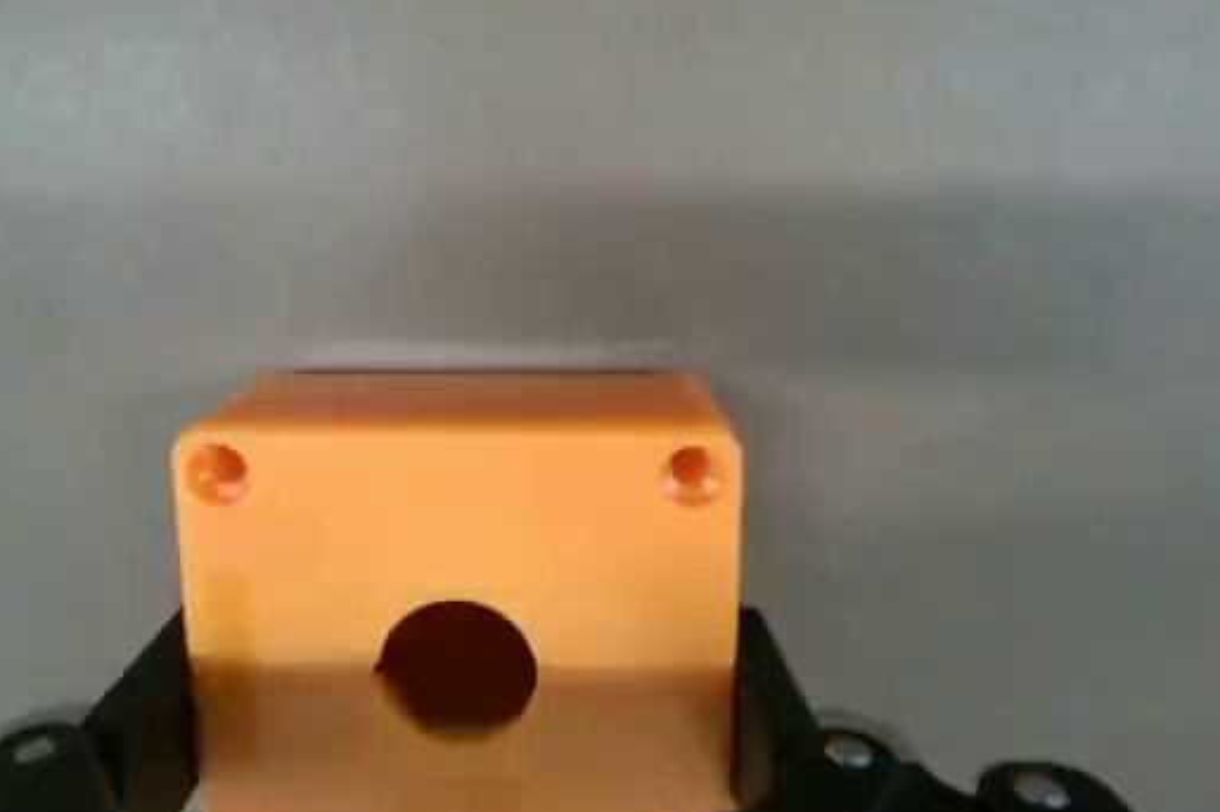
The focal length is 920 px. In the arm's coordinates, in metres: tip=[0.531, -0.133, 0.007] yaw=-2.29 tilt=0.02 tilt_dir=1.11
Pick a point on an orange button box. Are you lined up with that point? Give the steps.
Orange button box: at (458, 531)
Where the gripper would land: (476, 628)
Error right in the image ≈ 0.000 m
Error up in the image ≈ 0.028 m
Image right, in the arm's axes = (cos(yaw), sin(yaw)) = (cos(-2.29), sin(-2.29)) = (-0.659, -0.752)
Image up, in the arm's axes = (-sin(yaw), cos(yaw)) = (0.752, -0.659)
Move = error right × image right + error up × image up = 0.000 × (-0.659, -0.752) + 0.028 × (0.752, -0.659) = (0.021, -0.018) m
New position = tip + move = (0.531, -0.133) + (0.021, -0.018) = (0.552, -0.151) m
Length of the move = √(0.021² + (-0.018)²) = 0.028 m
Lined up (within 0.02 m)? 0.028 ≥ 0.02, so no
